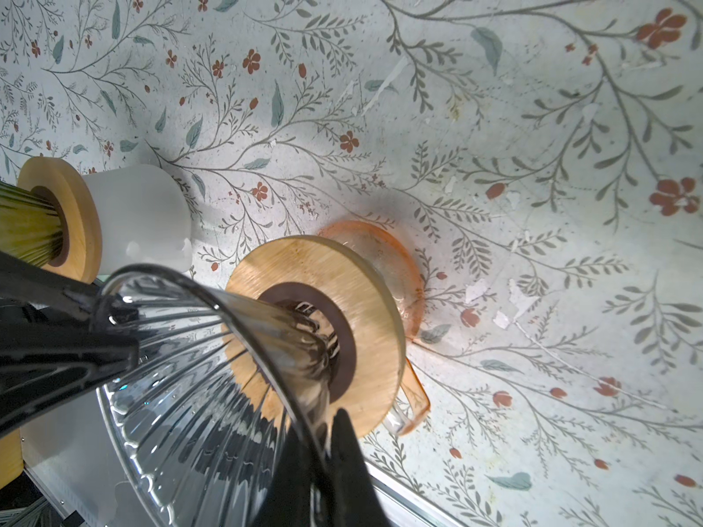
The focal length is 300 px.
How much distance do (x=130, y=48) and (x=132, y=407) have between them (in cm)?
32.5

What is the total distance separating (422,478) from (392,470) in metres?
0.024

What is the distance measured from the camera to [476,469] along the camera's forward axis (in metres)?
0.233

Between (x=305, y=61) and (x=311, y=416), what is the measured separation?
226 millimetres

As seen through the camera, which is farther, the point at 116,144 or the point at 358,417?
the point at 116,144

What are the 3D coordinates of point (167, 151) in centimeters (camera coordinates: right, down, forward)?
(-18.5, -10.5, 27.8)

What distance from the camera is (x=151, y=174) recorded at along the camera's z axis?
0.259 metres

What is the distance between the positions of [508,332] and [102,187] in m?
0.312

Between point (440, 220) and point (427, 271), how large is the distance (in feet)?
0.112

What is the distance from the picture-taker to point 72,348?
0.084 metres

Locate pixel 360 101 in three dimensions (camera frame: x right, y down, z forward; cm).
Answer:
(0.5, -10.7, 20.7)

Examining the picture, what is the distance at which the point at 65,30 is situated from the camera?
0.295m

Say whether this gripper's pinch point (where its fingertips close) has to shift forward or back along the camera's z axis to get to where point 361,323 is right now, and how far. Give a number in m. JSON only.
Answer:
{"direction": "forward", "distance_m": 0.036}

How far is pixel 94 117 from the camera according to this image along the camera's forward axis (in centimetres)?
30.6

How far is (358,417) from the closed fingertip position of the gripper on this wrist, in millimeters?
51

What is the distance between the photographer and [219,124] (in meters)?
0.250

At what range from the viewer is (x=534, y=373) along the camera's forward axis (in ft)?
0.674

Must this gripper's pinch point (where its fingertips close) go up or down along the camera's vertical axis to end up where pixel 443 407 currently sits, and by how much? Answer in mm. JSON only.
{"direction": "down", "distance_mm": 53}

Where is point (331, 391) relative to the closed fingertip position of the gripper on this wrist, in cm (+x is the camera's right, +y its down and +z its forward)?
(0.0, 0.9, 4.7)

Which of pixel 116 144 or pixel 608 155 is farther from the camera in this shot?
pixel 116 144

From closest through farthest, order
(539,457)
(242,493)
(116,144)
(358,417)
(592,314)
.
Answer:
(242,493)
(358,417)
(592,314)
(539,457)
(116,144)

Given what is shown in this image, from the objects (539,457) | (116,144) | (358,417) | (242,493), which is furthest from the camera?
(116,144)

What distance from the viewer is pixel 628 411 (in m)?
0.192

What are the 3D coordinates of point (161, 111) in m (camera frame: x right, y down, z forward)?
(-0.186, -0.140, 0.270)

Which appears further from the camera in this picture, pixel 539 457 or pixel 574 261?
pixel 539 457

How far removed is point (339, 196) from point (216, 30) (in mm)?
169

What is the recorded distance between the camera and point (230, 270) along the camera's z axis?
280 mm
